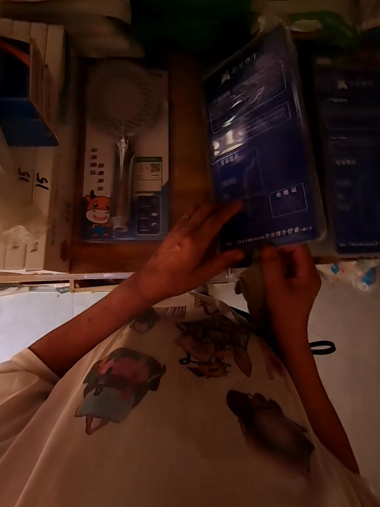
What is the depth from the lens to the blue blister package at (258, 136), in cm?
32.0
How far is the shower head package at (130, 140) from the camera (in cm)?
33.9
